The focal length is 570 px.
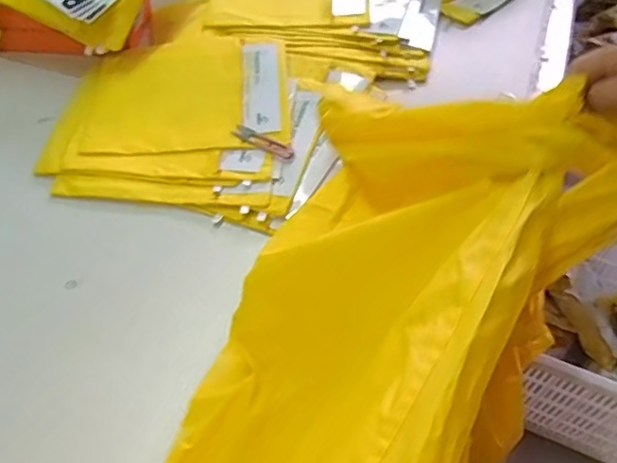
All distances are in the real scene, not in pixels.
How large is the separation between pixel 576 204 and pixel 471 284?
12.8 centimetres

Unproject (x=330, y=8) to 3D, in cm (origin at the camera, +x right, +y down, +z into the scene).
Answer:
(3.8, -40.2, 102.7)

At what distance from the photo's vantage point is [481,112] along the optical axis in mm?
472

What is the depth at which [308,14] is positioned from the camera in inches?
40.19

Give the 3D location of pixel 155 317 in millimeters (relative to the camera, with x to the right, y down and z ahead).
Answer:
(-187, 104, 682)

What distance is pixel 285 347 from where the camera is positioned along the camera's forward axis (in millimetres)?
506

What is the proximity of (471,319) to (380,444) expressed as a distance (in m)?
0.102

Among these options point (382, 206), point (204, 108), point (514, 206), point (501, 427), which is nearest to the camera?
point (514, 206)

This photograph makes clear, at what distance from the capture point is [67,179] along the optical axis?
771 millimetres

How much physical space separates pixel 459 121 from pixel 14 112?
751 mm

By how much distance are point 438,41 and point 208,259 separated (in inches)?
23.23

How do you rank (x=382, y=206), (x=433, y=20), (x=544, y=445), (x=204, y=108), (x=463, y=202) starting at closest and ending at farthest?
(x=463, y=202) < (x=382, y=206) < (x=204, y=108) < (x=433, y=20) < (x=544, y=445)

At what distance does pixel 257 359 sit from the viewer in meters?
0.509

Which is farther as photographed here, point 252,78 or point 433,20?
point 433,20

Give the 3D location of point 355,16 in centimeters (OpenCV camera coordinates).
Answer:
(8.1, -37.5, 99.9)

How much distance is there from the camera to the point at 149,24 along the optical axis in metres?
1.031

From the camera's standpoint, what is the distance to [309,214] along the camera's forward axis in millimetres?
584

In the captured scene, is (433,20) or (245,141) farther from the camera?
(433,20)

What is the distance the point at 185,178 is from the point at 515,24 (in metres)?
0.701

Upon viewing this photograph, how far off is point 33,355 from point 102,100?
1.369 ft

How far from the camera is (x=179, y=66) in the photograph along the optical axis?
913mm

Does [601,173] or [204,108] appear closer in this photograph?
[601,173]

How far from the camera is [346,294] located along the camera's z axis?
1.643ft
